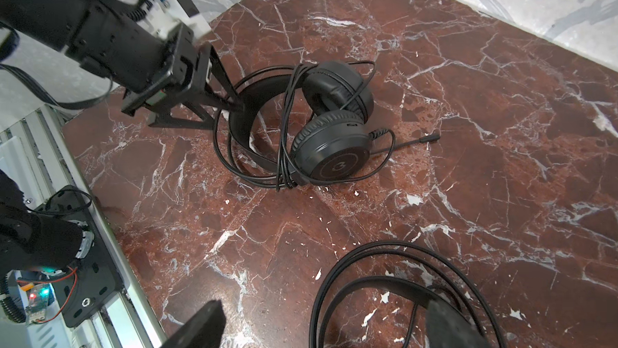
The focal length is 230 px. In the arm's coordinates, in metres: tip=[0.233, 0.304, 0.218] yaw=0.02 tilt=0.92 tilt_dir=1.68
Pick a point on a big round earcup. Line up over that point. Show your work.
Big round earcup: at (331, 146)
Going straight down, the gripper lands at: (337, 304)
Error right in the image ≈ 0.001 m
Error up in the image ≈ 0.146 m
Image right, in the arm's axes = (cos(yaw), sin(yaw)) = (cos(0.02), sin(0.02)) = (1.000, 0.020)
Image up, in the arm's axes = (-sin(yaw), cos(yaw)) = (-0.020, 1.000)
Move = error right × image right + error up × image up = 0.001 × (1.000, 0.020) + 0.146 × (-0.020, 1.000) = (-0.002, 0.146) m
Target = tip + move = (0.233, 0.304) + (-0.002, 0.146) = (0.231, 0.450) m
Distance to move = √((-0.002)² + 0.146²) = 0.146 m
Lined up already (within 0.02 m)? 0.146 ≥ 0.02, so no
